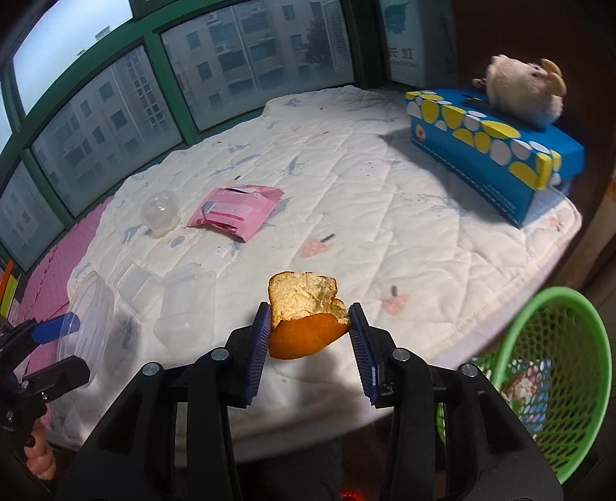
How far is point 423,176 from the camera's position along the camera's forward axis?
0.844 feet

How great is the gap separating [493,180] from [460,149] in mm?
55

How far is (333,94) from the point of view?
1.860 feet

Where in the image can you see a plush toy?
(524, 93)

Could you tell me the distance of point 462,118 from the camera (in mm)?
184

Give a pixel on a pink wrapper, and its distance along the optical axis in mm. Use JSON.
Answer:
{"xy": [237, 210], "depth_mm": 258}

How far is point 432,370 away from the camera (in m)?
0.068

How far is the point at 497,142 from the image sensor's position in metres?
0.151

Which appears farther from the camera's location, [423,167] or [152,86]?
[152,86]

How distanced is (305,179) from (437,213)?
0.174 meters

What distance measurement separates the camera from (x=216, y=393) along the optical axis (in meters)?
0.057

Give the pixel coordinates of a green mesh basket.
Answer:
(539, 370)

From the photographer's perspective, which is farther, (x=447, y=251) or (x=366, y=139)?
(x=366, y=139)

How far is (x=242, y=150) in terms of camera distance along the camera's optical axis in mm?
440

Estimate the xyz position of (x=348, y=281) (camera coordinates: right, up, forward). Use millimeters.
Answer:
(31, -26, 190)

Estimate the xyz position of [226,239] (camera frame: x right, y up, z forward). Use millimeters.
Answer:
(-96, 11, 262)

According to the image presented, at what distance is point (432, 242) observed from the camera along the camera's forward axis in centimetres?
19.3

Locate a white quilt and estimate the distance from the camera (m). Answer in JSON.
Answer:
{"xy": [366, 185], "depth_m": 0.269}

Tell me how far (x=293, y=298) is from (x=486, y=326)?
0.147m

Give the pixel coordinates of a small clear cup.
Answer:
(162, 214)

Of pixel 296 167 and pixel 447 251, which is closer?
pixel 447 251

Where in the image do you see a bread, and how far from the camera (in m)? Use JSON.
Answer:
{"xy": [304, 320], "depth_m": 0.105}

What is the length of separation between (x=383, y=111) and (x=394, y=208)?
13.36 inches
